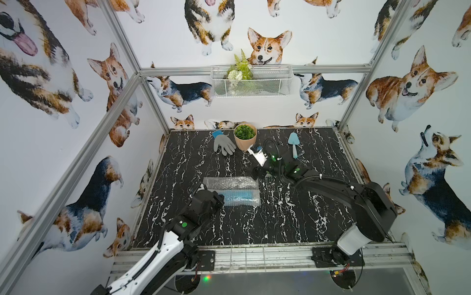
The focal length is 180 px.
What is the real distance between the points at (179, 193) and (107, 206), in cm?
30.7
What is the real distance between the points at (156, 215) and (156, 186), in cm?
15.8
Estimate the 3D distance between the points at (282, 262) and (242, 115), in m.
0.835
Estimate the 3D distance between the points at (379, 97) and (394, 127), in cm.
18.3
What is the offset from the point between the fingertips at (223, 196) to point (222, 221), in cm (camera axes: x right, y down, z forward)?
-1.1, 12.8, 3.9
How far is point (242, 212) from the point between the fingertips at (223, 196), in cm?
14.3
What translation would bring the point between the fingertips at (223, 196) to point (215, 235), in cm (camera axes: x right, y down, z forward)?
-3.5, 17.2, -0.1
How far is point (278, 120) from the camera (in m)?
1.257
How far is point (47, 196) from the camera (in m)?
0.498
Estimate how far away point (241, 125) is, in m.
1.107
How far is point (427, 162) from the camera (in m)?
0.695
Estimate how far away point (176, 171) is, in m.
1.034
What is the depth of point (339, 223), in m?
0.848
